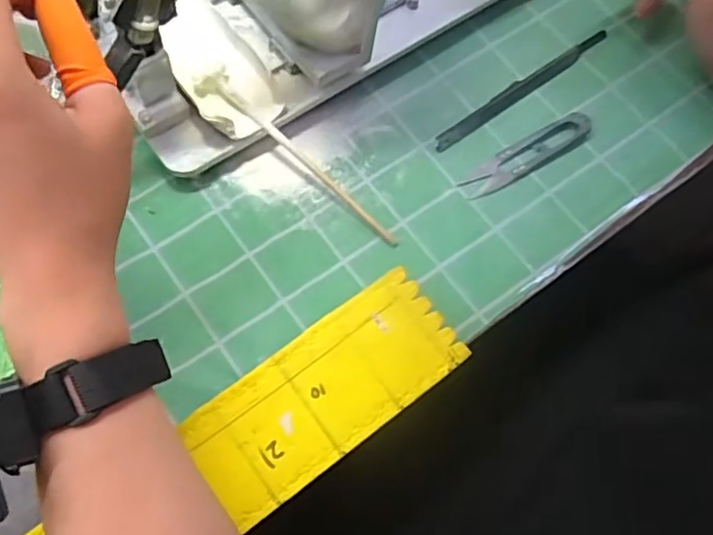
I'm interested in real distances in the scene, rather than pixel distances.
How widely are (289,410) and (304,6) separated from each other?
0.212 meters

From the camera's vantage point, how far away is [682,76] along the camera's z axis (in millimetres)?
477

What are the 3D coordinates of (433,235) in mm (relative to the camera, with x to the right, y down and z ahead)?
(49, -20, 407)

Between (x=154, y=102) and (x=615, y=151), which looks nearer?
(x=154, y=102)

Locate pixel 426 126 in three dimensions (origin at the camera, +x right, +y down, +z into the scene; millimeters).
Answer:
(46, -96, 438)

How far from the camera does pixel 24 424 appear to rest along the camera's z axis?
0.752 ft

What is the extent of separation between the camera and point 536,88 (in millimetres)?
457

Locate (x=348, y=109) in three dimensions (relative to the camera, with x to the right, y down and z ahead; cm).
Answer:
(-0.7, -10.8, 43.5)

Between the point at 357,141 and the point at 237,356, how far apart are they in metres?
0.169

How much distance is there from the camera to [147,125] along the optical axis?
38.3 cm

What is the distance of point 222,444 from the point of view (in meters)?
0.313

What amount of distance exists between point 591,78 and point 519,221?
0.130 m

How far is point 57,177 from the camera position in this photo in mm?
241

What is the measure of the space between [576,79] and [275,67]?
214 millimetres

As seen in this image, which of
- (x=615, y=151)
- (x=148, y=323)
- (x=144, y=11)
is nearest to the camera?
(x=144, y=11)

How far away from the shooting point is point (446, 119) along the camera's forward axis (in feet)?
1.445

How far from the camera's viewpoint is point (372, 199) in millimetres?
411

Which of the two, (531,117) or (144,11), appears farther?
(531,117)

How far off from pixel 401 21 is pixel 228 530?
34.8cm

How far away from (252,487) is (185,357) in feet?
0.297

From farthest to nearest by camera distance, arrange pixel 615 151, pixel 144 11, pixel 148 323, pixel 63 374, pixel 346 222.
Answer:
pixel 615 151
pixel 346 222
pixel 148 323
pixel 144 11
pixel 63 374

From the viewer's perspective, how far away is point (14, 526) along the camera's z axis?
309mm

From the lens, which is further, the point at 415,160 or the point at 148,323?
the point at 415,160
